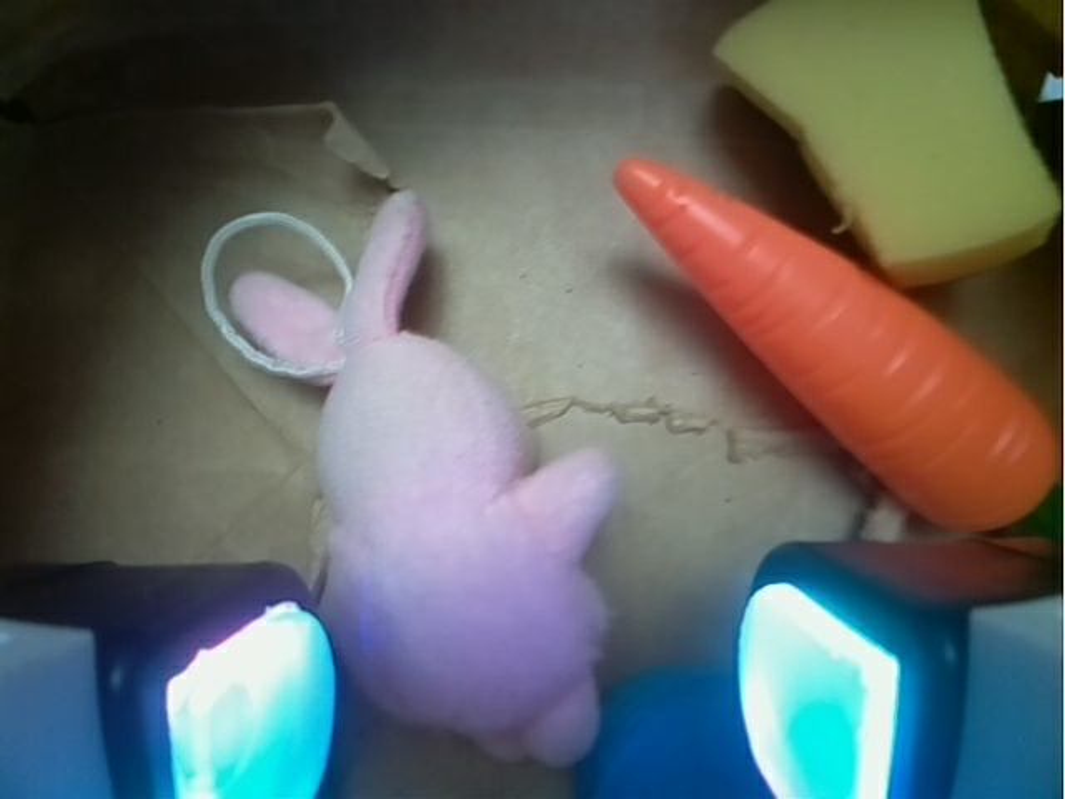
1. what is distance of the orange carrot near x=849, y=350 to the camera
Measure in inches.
3.4
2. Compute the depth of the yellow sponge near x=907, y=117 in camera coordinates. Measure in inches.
3.0
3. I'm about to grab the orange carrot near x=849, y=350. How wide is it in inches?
0.9
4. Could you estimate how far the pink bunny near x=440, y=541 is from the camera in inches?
3.1
